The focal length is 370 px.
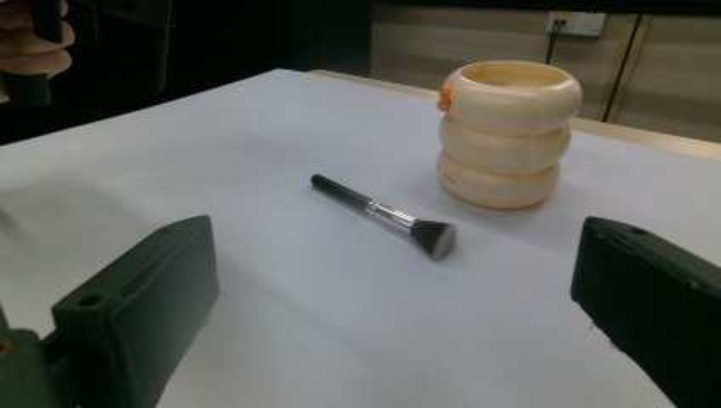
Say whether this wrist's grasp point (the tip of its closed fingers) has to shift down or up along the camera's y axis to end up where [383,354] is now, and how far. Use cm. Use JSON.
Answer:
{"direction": "down", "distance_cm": 7.5}

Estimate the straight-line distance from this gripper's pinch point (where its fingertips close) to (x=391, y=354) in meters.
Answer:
0.11

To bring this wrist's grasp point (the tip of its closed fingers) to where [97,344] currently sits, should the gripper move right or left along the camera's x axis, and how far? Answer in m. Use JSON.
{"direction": "left", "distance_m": 0.048}

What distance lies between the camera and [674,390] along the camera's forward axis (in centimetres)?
6.3

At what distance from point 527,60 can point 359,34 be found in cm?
65.2

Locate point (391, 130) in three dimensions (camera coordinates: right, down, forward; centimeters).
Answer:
(3.9, -8.8, 45.0)

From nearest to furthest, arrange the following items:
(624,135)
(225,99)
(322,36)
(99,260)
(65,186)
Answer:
(99,260) → (65,186) → (624,135) → (225,99) → (322,36)

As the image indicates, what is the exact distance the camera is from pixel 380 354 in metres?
0.20

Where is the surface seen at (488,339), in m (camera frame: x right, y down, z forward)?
(0.071, 0.075, 0.202)

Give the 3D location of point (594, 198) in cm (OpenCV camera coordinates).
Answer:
(19.8, -0.4, 31.0)

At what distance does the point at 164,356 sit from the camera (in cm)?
6.7

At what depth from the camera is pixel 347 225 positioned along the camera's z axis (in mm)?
295

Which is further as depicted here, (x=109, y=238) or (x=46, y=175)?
(x=46, y=175)

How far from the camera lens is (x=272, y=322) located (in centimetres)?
22.0

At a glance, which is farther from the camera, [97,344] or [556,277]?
[556,277]

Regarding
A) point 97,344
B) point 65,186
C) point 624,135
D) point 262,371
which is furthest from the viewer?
point 624,135

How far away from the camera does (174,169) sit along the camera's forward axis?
38.9 centimetres

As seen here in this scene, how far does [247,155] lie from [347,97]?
0.21m

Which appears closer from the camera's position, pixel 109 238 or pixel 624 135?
pixel 109 238

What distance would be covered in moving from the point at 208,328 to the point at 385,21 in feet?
5.81

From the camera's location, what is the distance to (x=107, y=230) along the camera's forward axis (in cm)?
30.4

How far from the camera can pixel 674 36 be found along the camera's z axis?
114.3 centimetres

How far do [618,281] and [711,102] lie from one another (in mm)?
1549

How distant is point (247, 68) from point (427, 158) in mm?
876

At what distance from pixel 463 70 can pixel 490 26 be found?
1.35 metres

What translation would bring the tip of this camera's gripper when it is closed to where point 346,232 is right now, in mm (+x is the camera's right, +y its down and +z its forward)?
(-19, 16, 176)

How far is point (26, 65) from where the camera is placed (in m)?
0.25
